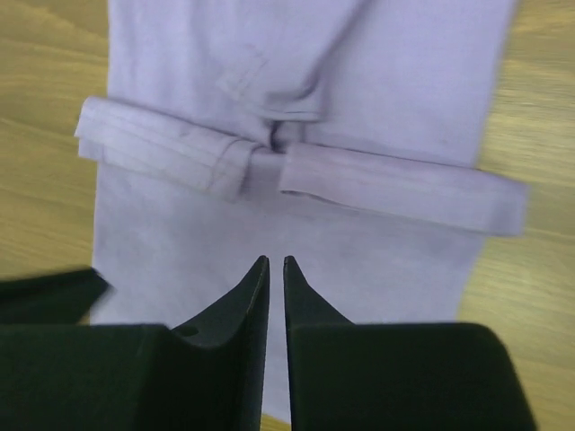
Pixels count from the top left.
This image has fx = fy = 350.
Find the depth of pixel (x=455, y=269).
~19.7 cm
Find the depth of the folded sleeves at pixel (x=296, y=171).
~18.9 cm
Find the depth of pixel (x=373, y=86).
~18.7 cm
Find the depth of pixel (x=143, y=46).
~22.0 cm
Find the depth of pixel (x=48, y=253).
~29.2 cm
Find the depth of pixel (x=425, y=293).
~20.5 cm
